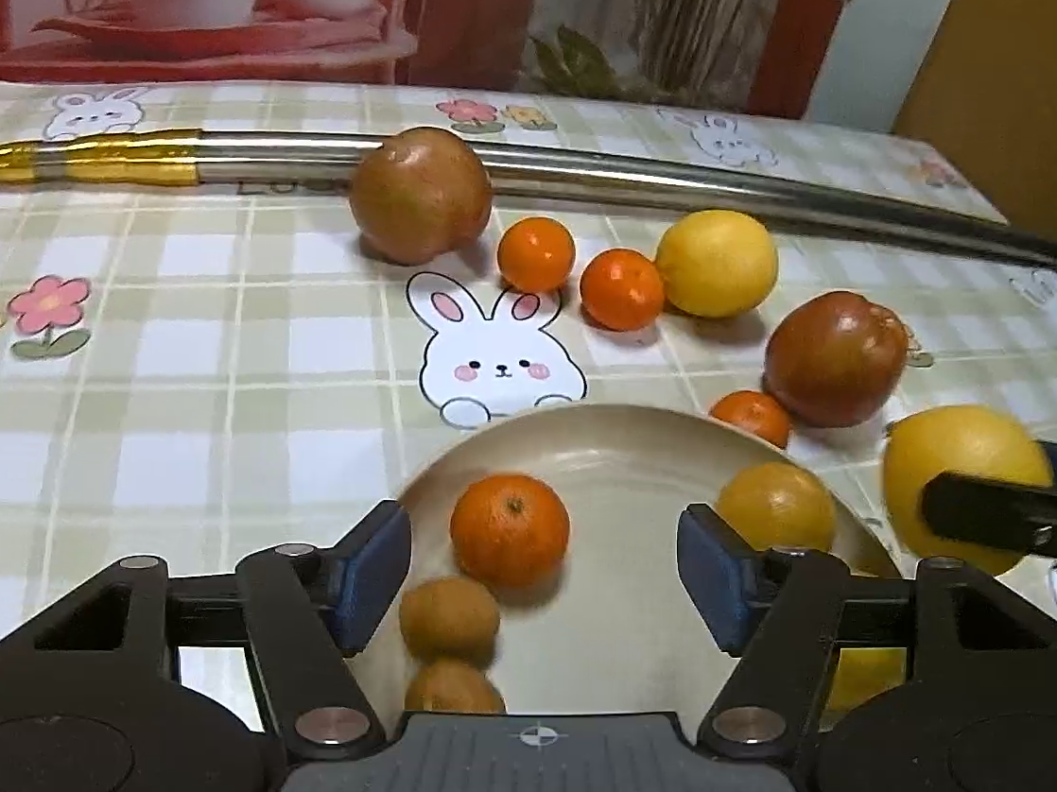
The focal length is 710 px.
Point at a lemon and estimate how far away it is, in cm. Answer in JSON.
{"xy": [719, 260], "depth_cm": 32.7}
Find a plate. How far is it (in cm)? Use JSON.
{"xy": [613, 639], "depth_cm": 21.9}
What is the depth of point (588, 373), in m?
0.311
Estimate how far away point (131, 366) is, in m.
0.256
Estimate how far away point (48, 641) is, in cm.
6.8
